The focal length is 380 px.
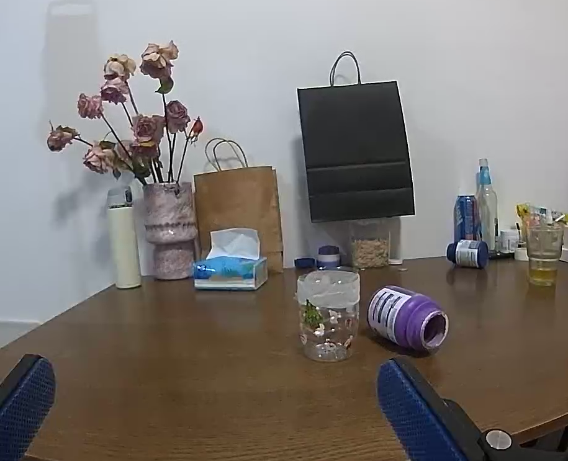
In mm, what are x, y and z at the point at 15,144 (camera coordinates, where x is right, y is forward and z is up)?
(-834, 975, 288)

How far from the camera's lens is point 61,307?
1025 millimetres

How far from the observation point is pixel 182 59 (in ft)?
3.21

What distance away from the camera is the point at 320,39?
3.229ft

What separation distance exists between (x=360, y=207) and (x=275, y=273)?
10.29 inches

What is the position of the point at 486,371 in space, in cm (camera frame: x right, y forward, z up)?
(21.4, 33.5, -13.8)

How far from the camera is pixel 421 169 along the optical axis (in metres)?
1.02

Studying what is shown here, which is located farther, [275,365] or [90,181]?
[90,181]

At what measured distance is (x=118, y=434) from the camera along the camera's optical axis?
25.7 centimetres

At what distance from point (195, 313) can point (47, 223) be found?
0.70 m

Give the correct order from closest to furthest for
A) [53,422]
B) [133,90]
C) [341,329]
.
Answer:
1. [53,422]
2. [341,329]
3. [133,90]

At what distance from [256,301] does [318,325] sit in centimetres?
30.2

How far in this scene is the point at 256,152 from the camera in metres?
1.00

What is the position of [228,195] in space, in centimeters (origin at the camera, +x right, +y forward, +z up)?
(-13.9, 95.2, 8.8)

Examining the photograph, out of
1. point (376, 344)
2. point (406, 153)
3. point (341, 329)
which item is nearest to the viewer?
point (341, 329)

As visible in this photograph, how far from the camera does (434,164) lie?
3.351 ft

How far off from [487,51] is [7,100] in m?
1.56

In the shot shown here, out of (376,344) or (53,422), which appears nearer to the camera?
(53,422)

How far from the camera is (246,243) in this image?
32.07 inches

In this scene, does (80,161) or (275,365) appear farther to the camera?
(80,161)

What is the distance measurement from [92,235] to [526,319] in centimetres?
106.7

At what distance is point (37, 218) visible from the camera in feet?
3.27

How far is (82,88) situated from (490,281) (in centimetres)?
118.0
